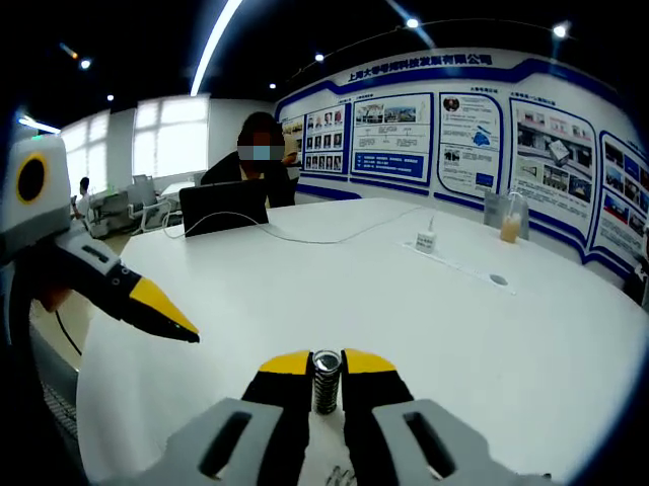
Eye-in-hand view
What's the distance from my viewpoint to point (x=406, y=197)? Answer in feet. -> 7.6 ft.
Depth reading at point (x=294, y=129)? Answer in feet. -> 11.9 ft.
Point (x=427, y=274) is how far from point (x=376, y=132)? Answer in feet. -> 8.4 ft.
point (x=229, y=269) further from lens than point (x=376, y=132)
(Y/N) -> N.
